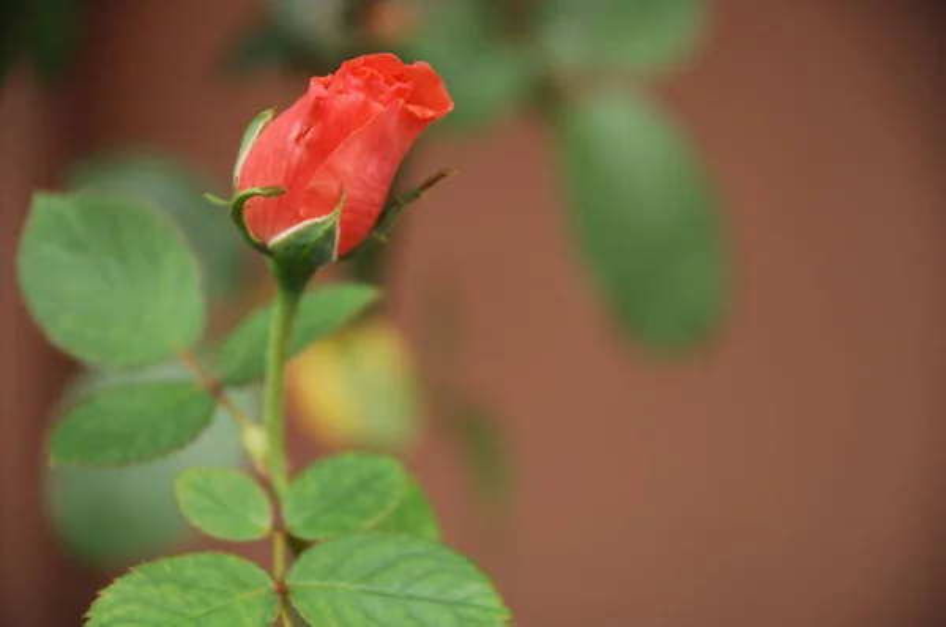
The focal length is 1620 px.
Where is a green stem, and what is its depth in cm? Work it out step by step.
Location: (279, 382)
Edge pixels: (276, 268), (276, 495)
Apparent size = 495 − 268 = 227 px
Real size ≈ 4.6 cm
Distance = focal length × real size / apparent size = 1620 × 4.6 / 227 = 32.8 cm
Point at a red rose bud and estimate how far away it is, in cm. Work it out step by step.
Location: (335, 153)
Edge pixels: (249, 237), (426, 63)
Apparent size = √((426 − 249)² + (237 − 63)²) = 248 px
Real size ≈ 4.4 cm
Distance = focal length × real size / apparent size = 1620 × 4.4 / 248 = 28.7 cm
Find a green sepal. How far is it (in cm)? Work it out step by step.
Location: (306, 248)
Edge pixels: (278, 281), (344, 188)
Apparent size = √((344 − 278)² + (281 − 188)²) = 114 px
Real size ≈ 2.1 cm
Distance = focal length × real size / apparent size = 1620 × 2.1 / 114 = 29.8 cm
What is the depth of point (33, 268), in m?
0.357
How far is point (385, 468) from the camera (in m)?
0.321
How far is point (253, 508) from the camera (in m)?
0.325
